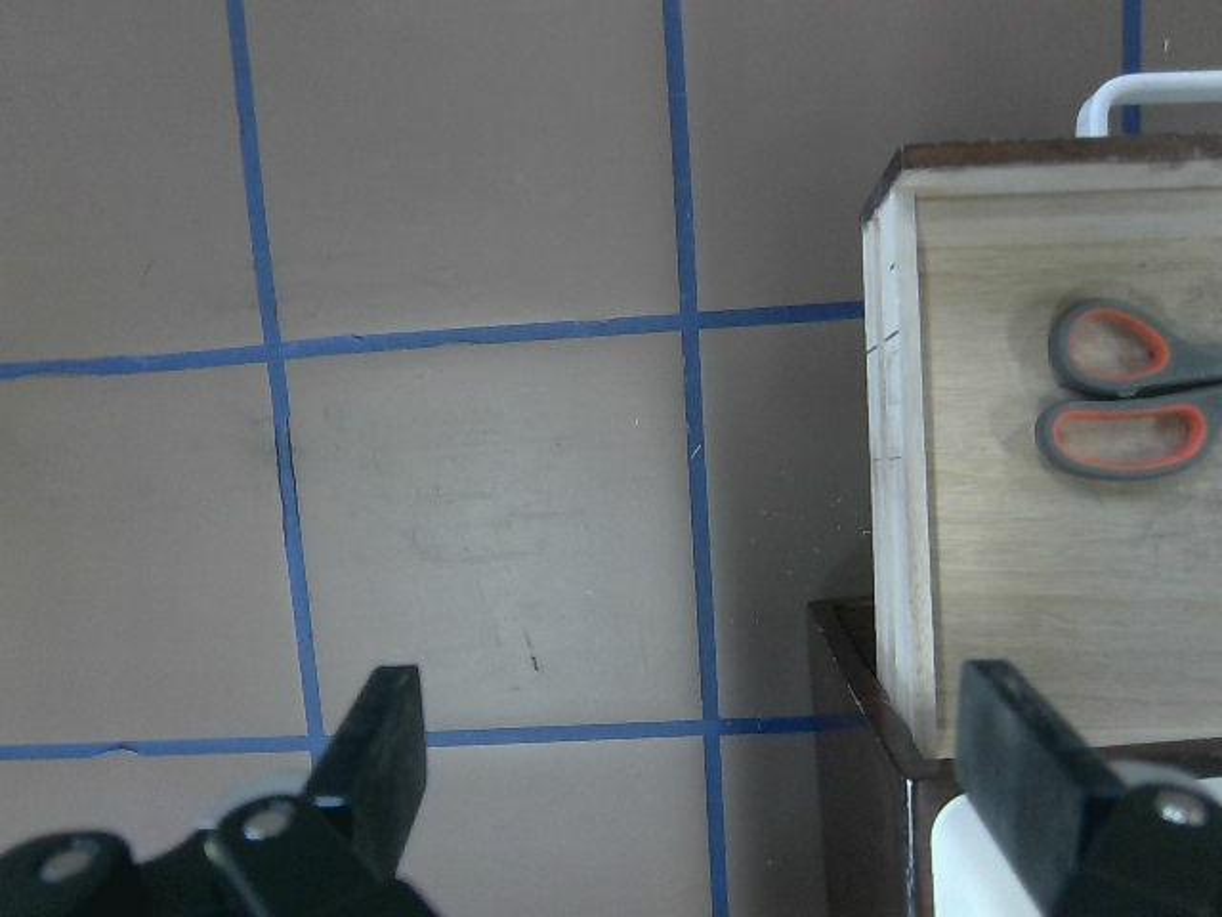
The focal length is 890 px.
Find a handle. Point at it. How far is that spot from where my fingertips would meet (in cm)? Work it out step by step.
Where the fingertips would meet: at (690, 673), depth ≈ 15.9 cm
Handle: at (1142, 438), depth ≈ 38.0 cm
Forward = object depth − fingertip depth = 38.0 − 15.9 = 22.1 cm
Right of the fingertips ≈ 20.9 cm
Down from the fingertips ≈ -4.6 cm
Total distance = √(forward² + right² + down²) = √(22.1² + 20.9² + (-4.6)²) = 30.8 cm
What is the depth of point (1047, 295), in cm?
38.6
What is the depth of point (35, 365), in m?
0.52
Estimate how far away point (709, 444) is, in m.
0.50
